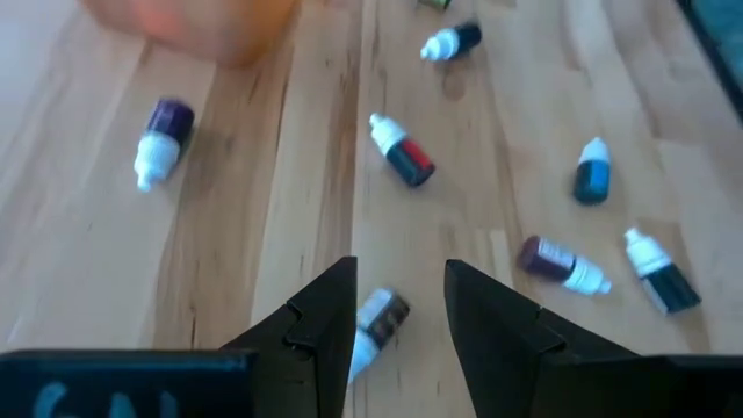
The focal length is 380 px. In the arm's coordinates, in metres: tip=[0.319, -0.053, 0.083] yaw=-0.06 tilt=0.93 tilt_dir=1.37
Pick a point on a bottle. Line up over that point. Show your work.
Bottle: at (675, 296)
Where the gripper would land: (370, 333)
Offset right in the picture ≈ 0.168 m
Offset up in the picture ≈ 0.028 m
Picture right, in the arm's axes = (cos(yaw), sin(yaw)) = (cos(-0.06), sin(-0.06)) = (0.998, -0.060)
Picture up, in the arm's axes = (-sin(yaw), cos(yaw)) = (0.060, 0.998)
Move = offset right × picture right + offset up × picture up = 0.168 × (0.998, -0.060) + 0.028 × (0.060, 0.998) = (0.169, 0.018) m
Goal = tip + move = (0.319, -0.053) + (0.169, 0.018) = (0.488, -0.035) m
Length of the move = √(0.169² + 0.018²) = 0.170 m
Lined up before moving (within 0.02 m)? 0.170 ≥ 0.02, so no
